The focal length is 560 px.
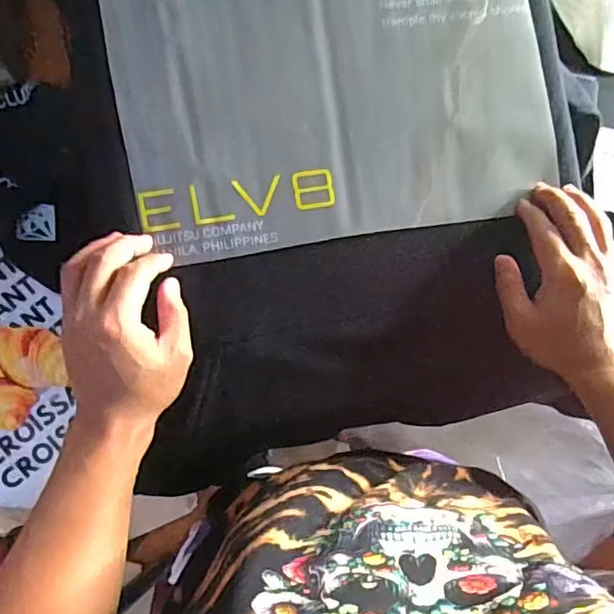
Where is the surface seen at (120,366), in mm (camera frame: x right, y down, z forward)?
(-127, 44, 398)

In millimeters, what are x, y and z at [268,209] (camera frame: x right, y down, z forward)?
(-28, -75, 469)

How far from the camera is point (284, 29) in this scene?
1.623 feet

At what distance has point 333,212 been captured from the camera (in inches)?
18.39

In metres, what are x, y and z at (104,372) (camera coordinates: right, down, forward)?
(-0.139, 0.048, 0.404)

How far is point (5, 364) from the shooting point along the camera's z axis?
0.721 metres

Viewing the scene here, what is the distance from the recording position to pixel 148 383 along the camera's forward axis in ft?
1.335

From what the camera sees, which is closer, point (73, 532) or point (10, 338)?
point (73, 532)

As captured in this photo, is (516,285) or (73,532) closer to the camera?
(73,532)

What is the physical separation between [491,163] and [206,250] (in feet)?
0.805

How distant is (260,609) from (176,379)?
21.9 cm

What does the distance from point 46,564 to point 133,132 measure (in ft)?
1.072

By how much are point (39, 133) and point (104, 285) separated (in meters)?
0.406

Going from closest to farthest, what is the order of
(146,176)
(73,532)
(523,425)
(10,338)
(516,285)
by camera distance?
1. (73,532)
2. (516,285)
3. (146,176)
4. (10,338)
5. (523,425)

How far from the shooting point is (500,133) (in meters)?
0.475

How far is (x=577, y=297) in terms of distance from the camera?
398 millimetres

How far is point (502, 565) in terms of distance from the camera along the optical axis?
0.262 metres

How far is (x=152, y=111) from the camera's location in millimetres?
483

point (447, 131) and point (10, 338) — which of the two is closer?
point (447, 131)

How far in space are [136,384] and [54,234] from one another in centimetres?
44.1

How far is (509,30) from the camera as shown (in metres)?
0.487

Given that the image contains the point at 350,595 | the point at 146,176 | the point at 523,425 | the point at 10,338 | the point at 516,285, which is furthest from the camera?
the point at 523,425

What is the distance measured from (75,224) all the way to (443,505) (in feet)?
2.040
